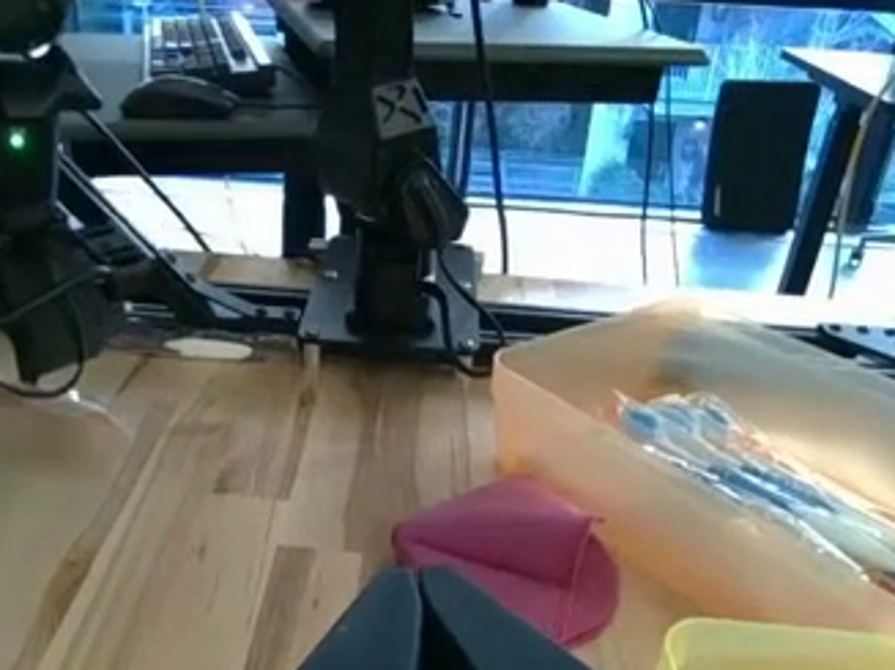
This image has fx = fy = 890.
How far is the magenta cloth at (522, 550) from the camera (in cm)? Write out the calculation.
Real size ~ 9.9 cm
Edge pixels: (434, 506), (617, 598)
Apparent size = sqrt((617 - 434)**2 + (598 - 506)**2) = 205 px
Depth = focal length * real size / apparent size = 890 * 9.9 / 205 = 43.0 cm
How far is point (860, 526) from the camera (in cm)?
44.0
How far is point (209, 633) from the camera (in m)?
0.400
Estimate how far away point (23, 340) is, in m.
0.488
